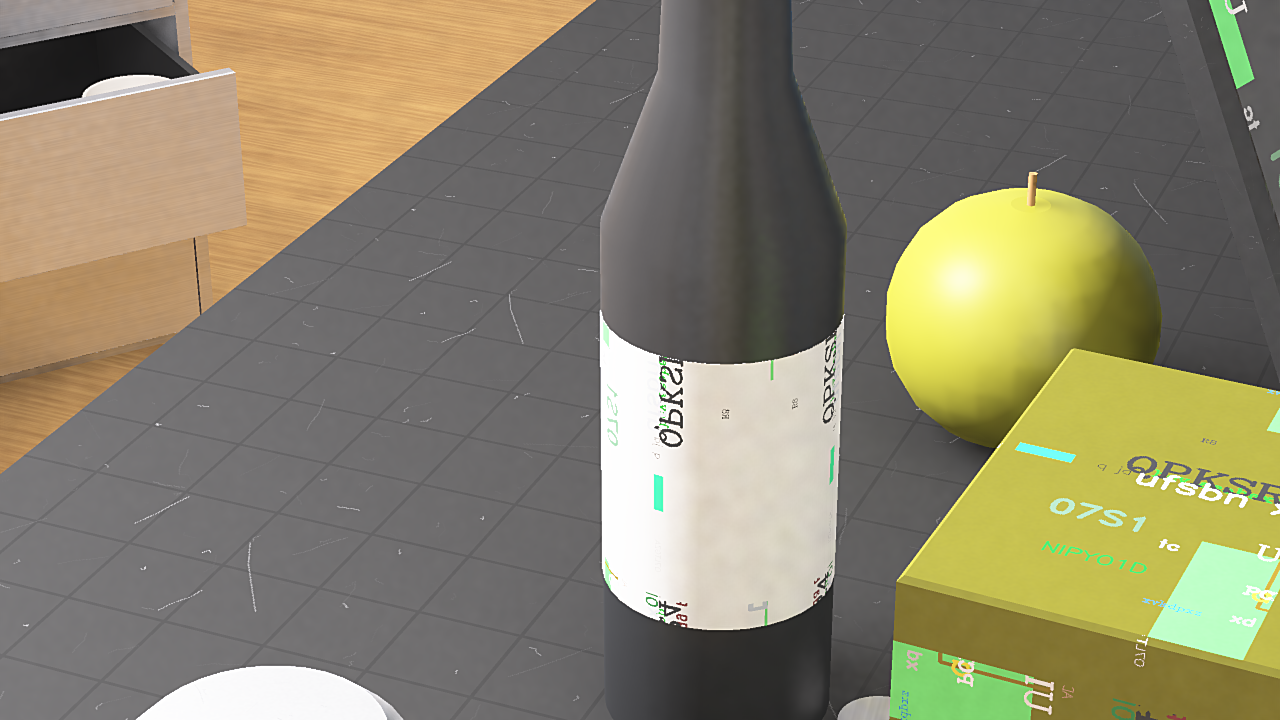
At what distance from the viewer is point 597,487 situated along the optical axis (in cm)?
80.7

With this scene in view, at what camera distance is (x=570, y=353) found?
884 mm

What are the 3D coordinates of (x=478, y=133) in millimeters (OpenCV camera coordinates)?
(-64, -89, 1050)

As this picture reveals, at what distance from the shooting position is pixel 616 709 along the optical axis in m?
0.697

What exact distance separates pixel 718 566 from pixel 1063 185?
39.2 centimetres

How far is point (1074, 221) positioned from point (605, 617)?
204 millimetres

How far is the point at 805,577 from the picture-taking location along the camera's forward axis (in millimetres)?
669

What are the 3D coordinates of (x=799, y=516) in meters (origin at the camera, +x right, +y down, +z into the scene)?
(0.039, 0.039, 0.658)

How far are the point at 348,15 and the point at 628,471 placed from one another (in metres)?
2.583

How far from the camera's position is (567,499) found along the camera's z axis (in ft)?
2.626

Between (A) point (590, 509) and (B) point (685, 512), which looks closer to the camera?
(B) point (685, 512)

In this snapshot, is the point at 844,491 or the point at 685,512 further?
the point at 844,491

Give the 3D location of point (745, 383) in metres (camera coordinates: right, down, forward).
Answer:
(0.025, 0.006, 0.634)

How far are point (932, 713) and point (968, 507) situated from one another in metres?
0.029

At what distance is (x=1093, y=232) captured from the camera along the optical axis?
79.4 centimetres

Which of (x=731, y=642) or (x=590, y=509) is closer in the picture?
(x=731, y=642)

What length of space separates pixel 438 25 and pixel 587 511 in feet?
7.894

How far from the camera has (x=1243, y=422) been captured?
392 millimetres

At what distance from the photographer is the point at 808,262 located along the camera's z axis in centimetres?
62.6

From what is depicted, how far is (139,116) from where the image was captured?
2161 mm

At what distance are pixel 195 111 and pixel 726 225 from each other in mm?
1623
